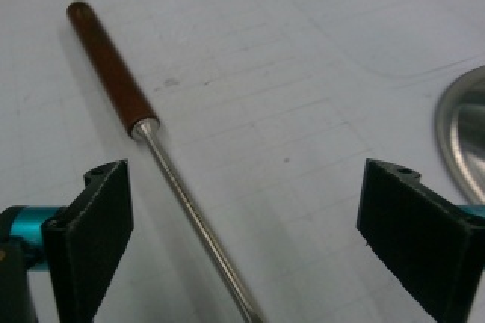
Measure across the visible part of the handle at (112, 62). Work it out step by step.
Actual size ≈ 1.6 cm
Edges: (97, 71), (121, 58)
Size in the image = √((121 − 97)² + (71 − 58)²) = 27 px
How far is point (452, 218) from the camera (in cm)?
6.7
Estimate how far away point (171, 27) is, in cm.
22.7
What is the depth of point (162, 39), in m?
0.220
